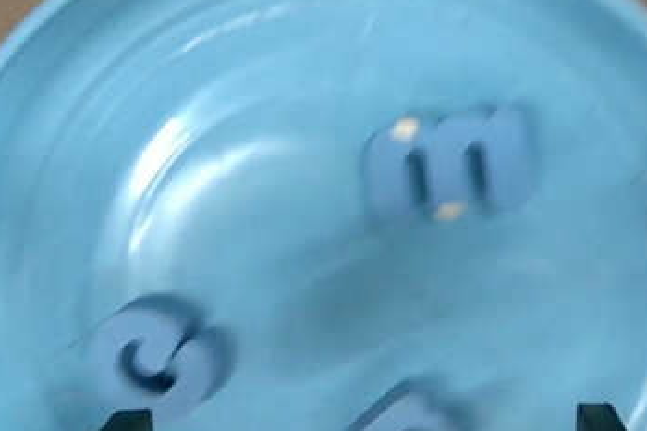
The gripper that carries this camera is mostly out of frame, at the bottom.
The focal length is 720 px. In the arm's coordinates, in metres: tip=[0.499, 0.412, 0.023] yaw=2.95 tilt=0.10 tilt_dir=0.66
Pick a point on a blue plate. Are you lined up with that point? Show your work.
Blue plate: at (163, 137)
Spot straight below the gripper: (375, 373)
Gap right in the picture: about -0.050 m
Gap up in the picture: about 0.063 m
Picture right, in the arm's axes = (cos(yaw), sin(yaw)) = (cos(2.95), sin(2.95)) = (-0.982, 0.190)
Picture up, in the arm's axes = (-sin(yaw), cos(yaw)) = (-0.190, -0.982)
Move = gap right * picture right + gap up * picture up = -0.050 * (-0.982, 0.190) + 0.063 * (-0.190, -0.982) = (0.037, -0.071) m
Goal = tip + move = (0.499, 0.412) + (0.037, -0.071) = (0.536, 0.341) m
Length of the move = sqrt(0.037^2 + (-0.071)^2) = 0.080 m
Lined up (within 0.02 m)? 0.080 >= 0.02, so no
